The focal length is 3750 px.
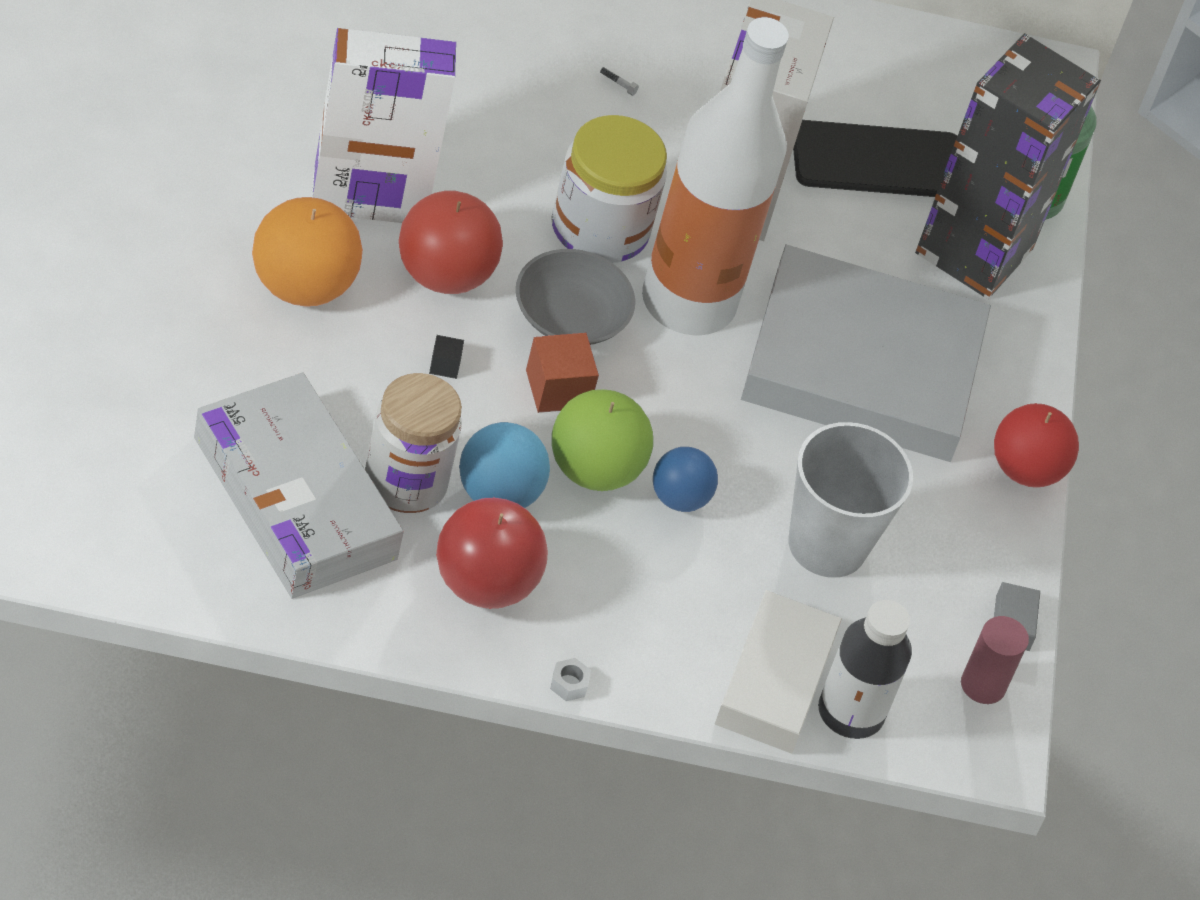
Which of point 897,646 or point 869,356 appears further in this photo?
point 869,356

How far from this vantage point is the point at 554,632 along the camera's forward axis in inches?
106.74

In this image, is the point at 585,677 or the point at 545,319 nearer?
the point at 585,677

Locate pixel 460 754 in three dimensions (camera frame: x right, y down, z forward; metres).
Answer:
(-0.136, 0.297, 3.653)

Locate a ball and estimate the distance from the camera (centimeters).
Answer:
(505, 464), 271.8 centimeters

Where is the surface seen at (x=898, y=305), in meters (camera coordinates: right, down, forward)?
(0.232, -0.112, 2.912)

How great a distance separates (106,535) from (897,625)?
0.572 metres

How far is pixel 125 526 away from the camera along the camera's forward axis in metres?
2.704

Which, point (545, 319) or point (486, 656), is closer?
point (486, 656)

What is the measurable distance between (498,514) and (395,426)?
0.097m

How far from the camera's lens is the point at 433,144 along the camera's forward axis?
9.343 feet

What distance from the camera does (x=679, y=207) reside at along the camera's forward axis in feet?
9.218

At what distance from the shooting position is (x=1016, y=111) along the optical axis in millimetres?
2828

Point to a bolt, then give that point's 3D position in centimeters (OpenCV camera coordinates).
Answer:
(621,81), at (1.7, -29.9, 304.2)

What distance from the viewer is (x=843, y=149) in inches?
119.56

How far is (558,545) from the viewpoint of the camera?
275.9 cm

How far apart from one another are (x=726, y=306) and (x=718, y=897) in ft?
2.949

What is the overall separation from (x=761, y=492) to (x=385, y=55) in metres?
0.431

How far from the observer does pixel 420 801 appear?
142.23 inches
